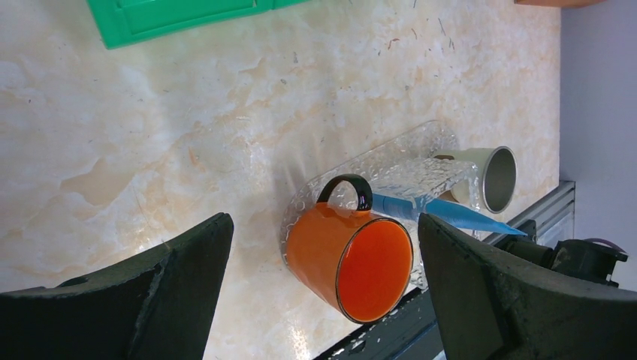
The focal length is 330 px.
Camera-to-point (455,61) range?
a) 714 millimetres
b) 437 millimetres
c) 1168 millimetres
b
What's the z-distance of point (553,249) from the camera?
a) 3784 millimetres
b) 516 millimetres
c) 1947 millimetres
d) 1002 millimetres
b
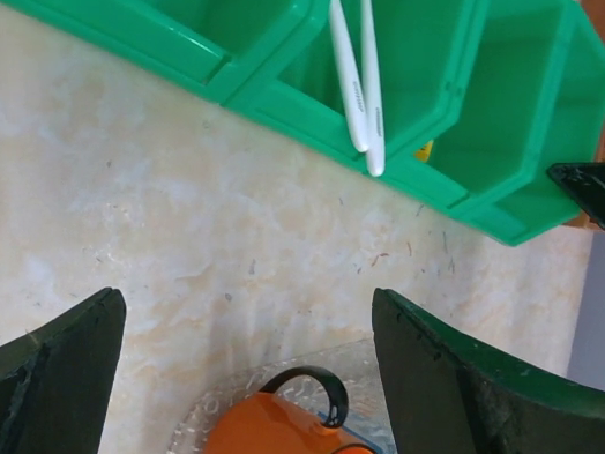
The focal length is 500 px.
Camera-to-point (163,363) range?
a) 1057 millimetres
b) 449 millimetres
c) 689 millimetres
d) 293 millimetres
d
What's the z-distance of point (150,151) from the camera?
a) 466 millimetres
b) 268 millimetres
b
